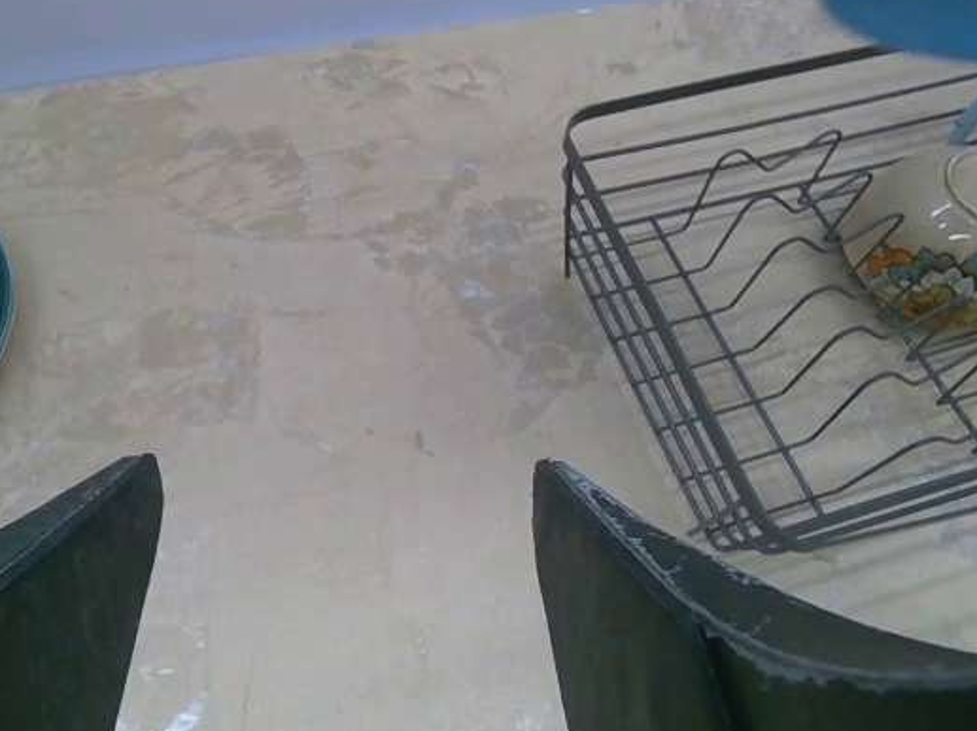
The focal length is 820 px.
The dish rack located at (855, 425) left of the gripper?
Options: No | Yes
No
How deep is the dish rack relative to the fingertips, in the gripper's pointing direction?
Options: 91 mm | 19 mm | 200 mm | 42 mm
200 mm
